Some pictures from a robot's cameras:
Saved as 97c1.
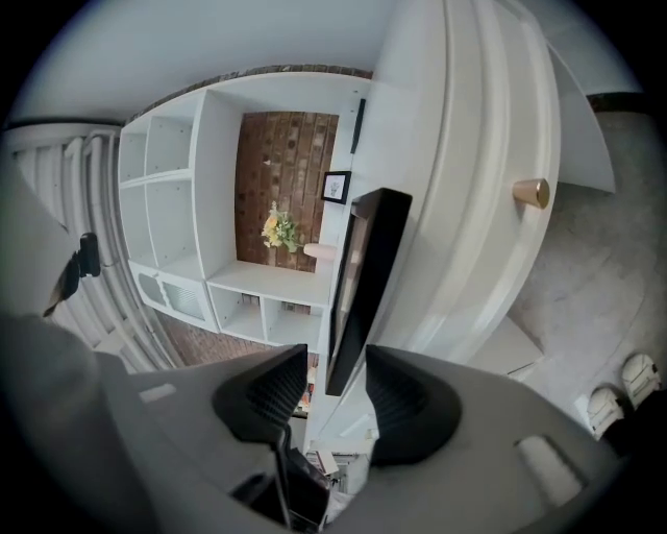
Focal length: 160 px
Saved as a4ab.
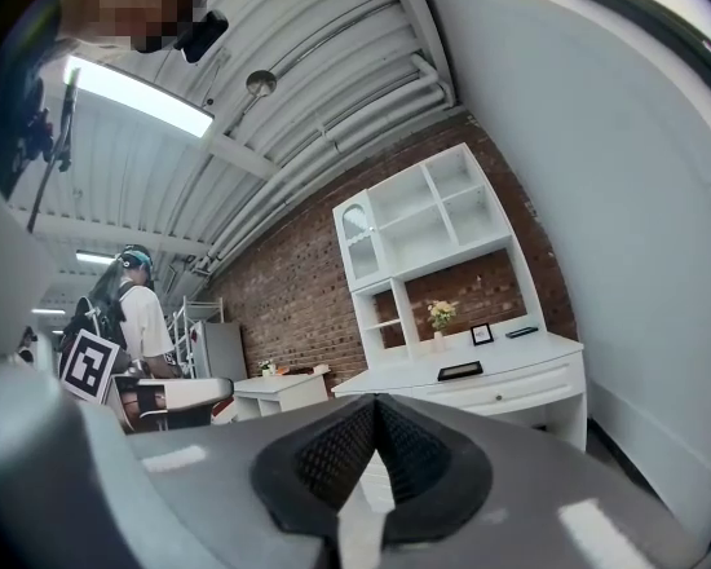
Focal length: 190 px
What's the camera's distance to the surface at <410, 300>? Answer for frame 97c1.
10.2cm
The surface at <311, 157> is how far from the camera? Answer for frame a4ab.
153.4cm
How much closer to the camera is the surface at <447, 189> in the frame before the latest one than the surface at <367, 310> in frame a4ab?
121.3cm
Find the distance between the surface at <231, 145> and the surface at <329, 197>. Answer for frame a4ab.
104.5cm
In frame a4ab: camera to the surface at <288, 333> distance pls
197.7cm
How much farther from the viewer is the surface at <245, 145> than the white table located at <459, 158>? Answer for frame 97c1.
49.9cm
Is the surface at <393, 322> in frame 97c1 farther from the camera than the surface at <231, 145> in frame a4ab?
no
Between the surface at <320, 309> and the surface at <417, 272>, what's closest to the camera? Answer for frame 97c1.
the surface at <417, 272>
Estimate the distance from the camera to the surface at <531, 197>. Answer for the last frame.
89.5cm
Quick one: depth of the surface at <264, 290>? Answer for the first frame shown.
54.2cm
